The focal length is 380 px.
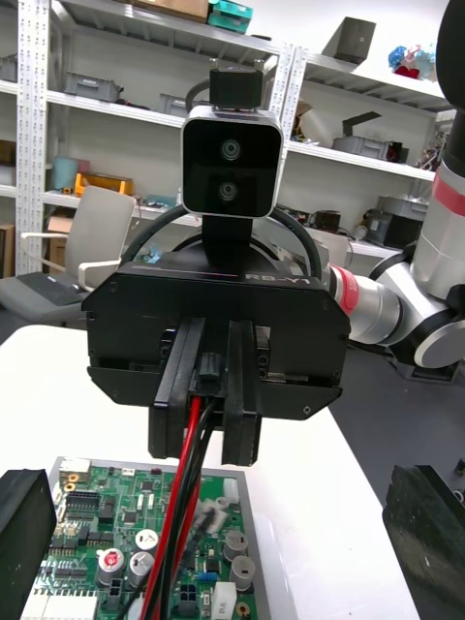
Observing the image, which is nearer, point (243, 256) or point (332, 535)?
point (243, 256)

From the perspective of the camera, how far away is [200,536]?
0.322 metres

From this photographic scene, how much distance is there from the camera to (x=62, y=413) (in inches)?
26.48

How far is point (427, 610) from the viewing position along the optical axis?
83 mm

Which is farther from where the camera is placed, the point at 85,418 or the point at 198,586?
the point at 85,418

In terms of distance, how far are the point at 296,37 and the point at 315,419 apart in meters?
2.633

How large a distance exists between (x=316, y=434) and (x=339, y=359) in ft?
2.060

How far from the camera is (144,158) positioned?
9.057ft

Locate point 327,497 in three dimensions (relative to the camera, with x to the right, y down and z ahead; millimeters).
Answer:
(157, 302, 601)

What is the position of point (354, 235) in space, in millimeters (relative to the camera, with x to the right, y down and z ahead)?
(1012, -591, 3079)

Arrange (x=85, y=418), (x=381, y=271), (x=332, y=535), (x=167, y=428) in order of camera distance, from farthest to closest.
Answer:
(x=85, y=418) → (x=332, y=535) → (x=381, y=271) → (x=167, y=428)

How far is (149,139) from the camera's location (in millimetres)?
2719

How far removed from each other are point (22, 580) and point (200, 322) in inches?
4.09

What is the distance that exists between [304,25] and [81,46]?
58.29 inches

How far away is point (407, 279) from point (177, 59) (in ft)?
9.198

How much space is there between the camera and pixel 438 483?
3.70 inches

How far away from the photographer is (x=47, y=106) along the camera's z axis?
7.445 feet

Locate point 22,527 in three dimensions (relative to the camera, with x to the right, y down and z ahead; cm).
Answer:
(-5.0, 5.3, 9.0)

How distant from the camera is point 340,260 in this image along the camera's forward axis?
2.032m

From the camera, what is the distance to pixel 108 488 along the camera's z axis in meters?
0.351

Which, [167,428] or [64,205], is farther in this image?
[64,205]

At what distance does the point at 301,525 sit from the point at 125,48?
2.978m

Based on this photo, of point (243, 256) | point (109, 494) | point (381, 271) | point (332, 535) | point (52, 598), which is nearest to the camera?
point (243, 256)
